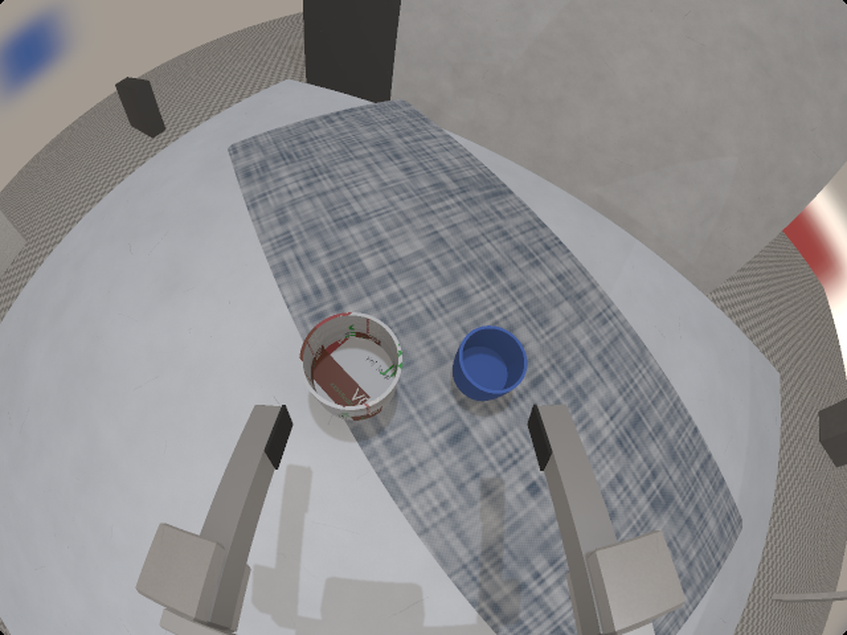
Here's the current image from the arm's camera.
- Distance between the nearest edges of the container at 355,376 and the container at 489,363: 0.03 m
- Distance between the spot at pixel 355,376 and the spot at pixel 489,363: 0.08 m
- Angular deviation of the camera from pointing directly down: 29 degrees
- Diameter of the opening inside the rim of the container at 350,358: 0.05 m
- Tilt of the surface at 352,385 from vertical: 90 degrees
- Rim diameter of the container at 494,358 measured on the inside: 0.04 m
